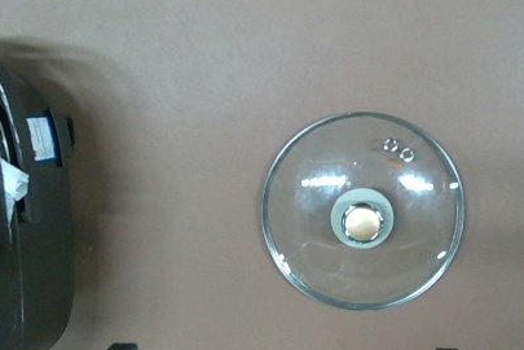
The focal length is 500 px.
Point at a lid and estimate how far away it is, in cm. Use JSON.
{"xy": [315, 175], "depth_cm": 60.2}
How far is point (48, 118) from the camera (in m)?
0.539
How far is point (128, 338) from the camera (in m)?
0.650
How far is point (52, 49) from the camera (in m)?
0.596
